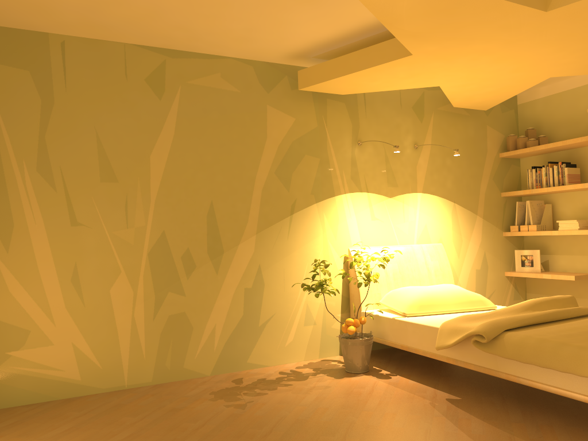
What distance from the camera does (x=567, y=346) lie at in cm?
249

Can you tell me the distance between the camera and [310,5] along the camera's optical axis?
10.1 feet

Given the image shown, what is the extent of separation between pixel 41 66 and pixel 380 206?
9.25 ft

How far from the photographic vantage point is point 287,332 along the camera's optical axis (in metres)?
4.03

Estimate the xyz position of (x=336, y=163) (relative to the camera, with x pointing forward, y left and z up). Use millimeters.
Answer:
(4306, -362, 483)

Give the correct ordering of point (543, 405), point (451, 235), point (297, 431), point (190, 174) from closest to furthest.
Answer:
point (297, 431), point (543, 405), point (190, 174), point (451, 235)

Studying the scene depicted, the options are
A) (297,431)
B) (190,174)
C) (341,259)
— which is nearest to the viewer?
(297,431)

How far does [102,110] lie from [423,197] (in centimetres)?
284

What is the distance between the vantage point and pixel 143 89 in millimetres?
3617

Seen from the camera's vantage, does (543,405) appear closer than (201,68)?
Yes

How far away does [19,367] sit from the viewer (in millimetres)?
3200

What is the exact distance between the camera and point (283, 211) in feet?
13.3

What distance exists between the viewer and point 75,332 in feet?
11.0

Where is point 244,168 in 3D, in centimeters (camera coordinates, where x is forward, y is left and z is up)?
(393, 38, 40)

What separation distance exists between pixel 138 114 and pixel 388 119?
85.8 inches

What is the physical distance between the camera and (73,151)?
11.1 feet

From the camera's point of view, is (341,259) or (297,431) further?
(341,259)

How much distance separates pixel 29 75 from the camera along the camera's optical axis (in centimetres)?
330

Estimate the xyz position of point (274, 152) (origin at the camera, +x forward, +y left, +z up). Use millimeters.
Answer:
(4051, 158, 541)

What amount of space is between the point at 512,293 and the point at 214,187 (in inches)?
129

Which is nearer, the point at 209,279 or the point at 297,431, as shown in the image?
the point at 297,431

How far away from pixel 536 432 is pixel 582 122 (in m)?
3.27

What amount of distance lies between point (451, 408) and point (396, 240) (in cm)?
189
